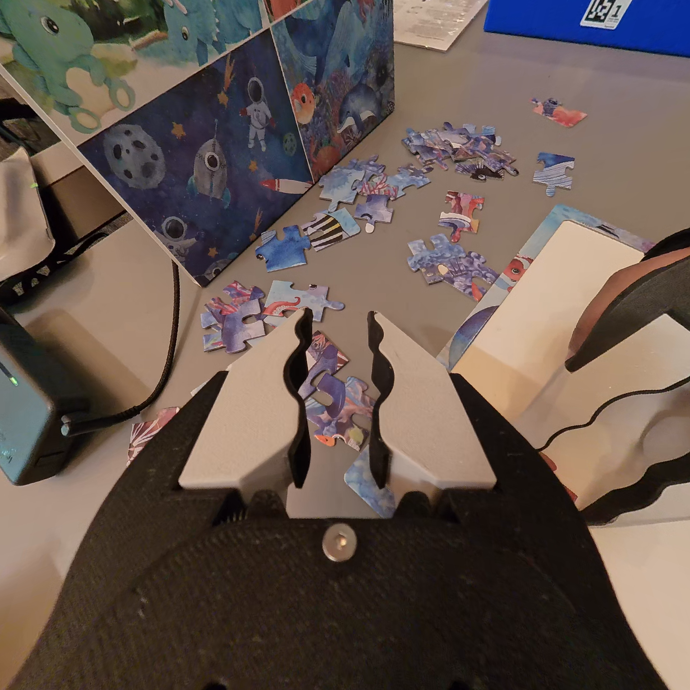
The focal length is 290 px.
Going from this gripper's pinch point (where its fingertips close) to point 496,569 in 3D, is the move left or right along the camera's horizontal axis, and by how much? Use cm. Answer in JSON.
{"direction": "right", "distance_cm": 2.5}

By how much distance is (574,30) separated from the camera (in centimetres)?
36.8

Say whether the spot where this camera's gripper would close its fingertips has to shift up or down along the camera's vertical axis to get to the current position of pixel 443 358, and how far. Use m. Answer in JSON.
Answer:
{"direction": "down", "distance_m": 0.024}

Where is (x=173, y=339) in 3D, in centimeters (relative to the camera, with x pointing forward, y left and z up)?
(21.4, 12.7, 0.4)

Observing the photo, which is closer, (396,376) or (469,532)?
(469,532)

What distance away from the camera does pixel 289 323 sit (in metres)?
0.120

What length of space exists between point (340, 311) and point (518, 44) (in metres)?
0.466

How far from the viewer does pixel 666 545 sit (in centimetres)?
15.6

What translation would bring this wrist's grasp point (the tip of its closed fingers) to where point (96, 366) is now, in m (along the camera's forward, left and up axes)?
(0.063, 0.185, -0.030)

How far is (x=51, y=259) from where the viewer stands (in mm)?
261

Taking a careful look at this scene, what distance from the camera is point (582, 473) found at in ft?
0.564

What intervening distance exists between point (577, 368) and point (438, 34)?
1.666ft

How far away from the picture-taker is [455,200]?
0.889ft

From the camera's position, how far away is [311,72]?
232 mm

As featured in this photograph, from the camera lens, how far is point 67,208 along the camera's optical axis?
287 millimetres

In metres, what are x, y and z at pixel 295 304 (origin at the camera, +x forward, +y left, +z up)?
(0.229, 0.039, 0.032)

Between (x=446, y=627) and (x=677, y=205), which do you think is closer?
(x=446, y=627)

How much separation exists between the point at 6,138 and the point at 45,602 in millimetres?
2140

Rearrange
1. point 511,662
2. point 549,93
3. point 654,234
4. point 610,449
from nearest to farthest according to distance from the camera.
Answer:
1. point 511,662
2. point 610,449
3. point 654,234
4. point 549,93

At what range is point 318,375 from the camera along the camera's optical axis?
20.7cm

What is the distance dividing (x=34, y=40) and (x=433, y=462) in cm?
22.7

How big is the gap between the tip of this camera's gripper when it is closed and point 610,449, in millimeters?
181

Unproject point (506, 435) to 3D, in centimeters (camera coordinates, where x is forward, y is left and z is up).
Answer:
(7.4, -4.2, -2.3)

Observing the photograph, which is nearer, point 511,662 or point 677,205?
point 511,662

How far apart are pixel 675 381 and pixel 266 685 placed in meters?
0.169

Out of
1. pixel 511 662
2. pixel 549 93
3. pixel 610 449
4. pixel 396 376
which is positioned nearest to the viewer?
pixel 511 662

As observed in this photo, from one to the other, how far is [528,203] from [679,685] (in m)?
0.317
